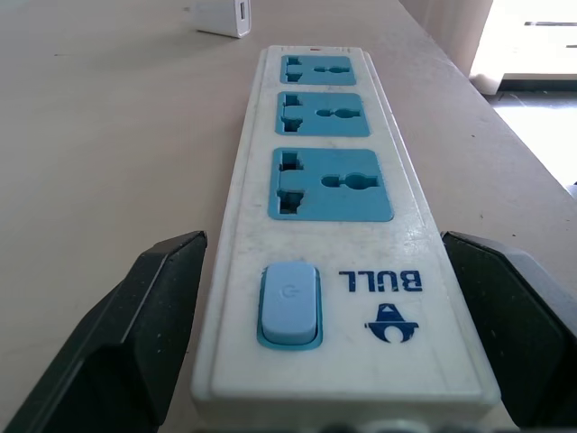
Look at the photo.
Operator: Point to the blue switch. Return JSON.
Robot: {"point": [290, 302]}
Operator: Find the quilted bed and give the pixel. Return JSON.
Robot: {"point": null}
